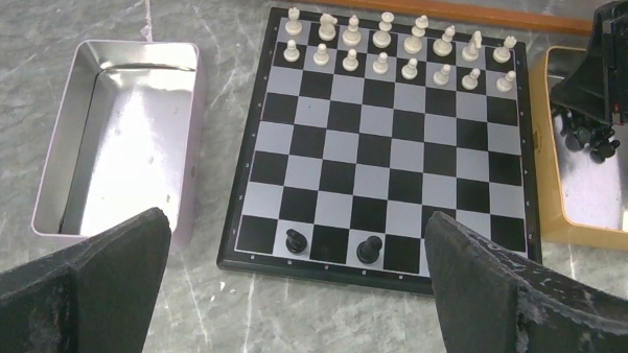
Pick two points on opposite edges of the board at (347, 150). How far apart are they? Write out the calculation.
Physical size ≈ 27.9 cm
Edge pixels: (243, 136), (534, 176)
Size in the image = sqrt((534 - 243)^2 + (176 - 136)^2) = 294 px
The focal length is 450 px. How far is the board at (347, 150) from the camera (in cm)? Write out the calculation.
Distance from the camera = focal length * physical size / size in the image = 450 * 27.9 / 294 = 42.7 cm
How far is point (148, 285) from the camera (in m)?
0.13
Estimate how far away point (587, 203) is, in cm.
43.3
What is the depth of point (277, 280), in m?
0.39
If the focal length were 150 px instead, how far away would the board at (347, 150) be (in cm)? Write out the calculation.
Distance from the camera = focal length * physical size / size in the image = 150 * 27.9 / 294 = 14.2 cm
